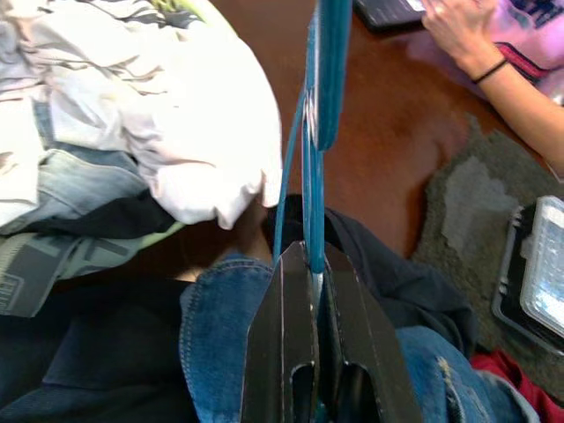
real distance the spot at (54, 270) to the spot at (174, 13) ... 10 inches.
estimated depth of the spot at (434, 232) ... 16 inches.
distance camera to the spot at (322, 330) ... 3 inches.
the spot at (54, 270) depth value ... 8 inches.
